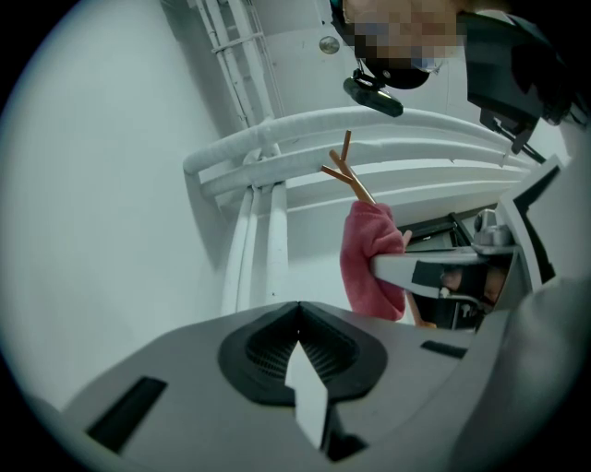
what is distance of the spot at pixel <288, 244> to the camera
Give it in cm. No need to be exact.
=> about 73 cm
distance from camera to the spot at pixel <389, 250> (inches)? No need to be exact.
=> about 5 in
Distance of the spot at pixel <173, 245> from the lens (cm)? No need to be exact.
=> about 42 cm
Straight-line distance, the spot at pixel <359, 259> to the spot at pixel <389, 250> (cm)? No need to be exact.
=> about 3 cm
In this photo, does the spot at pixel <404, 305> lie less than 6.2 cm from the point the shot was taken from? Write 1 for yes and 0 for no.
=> 0
